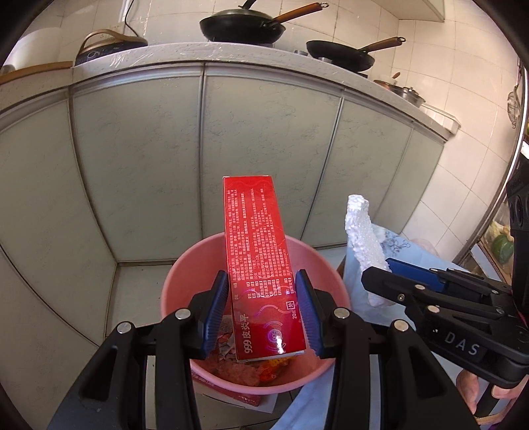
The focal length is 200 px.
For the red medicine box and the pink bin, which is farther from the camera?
The pink bin
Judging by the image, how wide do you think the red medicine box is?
Approximately 39 mm
